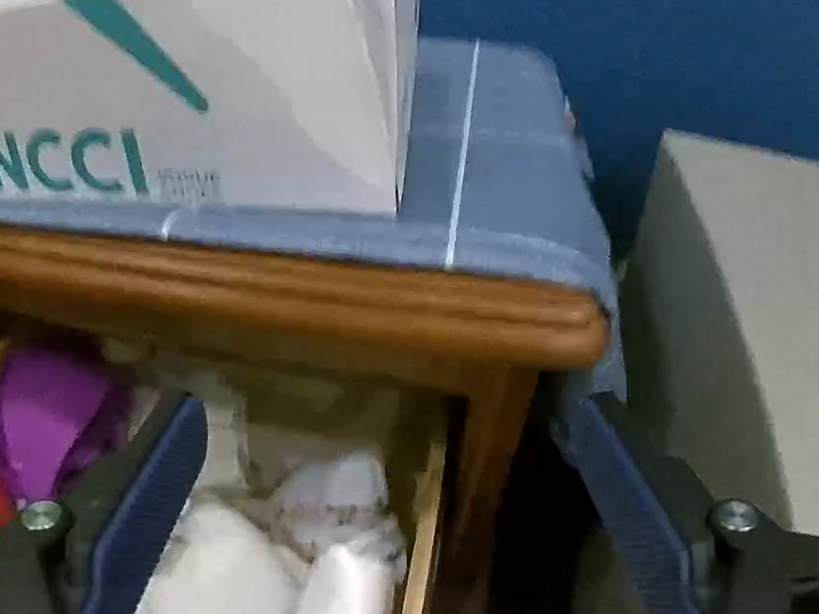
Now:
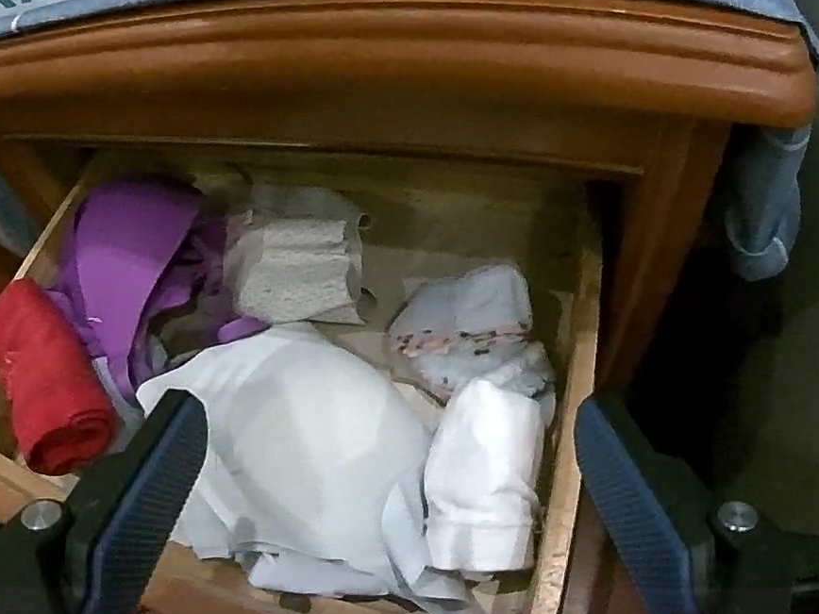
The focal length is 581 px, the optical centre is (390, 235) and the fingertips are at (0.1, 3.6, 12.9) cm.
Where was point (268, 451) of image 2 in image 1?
[167, 581]
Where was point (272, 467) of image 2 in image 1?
[170, 594]
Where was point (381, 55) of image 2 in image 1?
[264, 306]
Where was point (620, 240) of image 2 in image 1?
[462, 436]
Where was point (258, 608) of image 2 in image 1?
out of view
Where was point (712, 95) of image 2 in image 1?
[520, 350]
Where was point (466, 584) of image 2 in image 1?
out of view
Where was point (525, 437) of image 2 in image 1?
[376, 591]
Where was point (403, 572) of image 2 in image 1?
out of view
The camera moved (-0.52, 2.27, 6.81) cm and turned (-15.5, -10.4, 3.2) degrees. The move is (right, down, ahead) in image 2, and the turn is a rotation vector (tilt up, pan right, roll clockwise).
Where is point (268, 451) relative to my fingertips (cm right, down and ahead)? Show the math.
Same point in image 1: (167, 581)
Lens distortion: too large to triangulate
Estimated depth ≈ 25.5 cm
Right of the camera ≈ -5.7 cm
Down from the camera ≈ 10.1 cm
Offset = (right, down, depth) - fingertips = (-5.7, 10.1, 25.5) - (0.1, 3.6, 12.9) = (-5.8, 6.5, 12.6) cm
Between the fingers? no
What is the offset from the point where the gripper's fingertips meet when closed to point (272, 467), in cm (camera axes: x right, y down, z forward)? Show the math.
Same point in image 1: (170, 594)
Lens distortion: too large to triangulate
Estimated depth ≈ 25.0 cm
Right of the camera ≈ -5.5 cm
Down from the camera ≈ 10.7 cm
Offset = (right, down, depth) - fingertips = (-5.5, 10.7, 25.0) - (0.1, 3.6, 12.9) = (-5.6, 7.1, 12.1) cm
Between the fingers? no
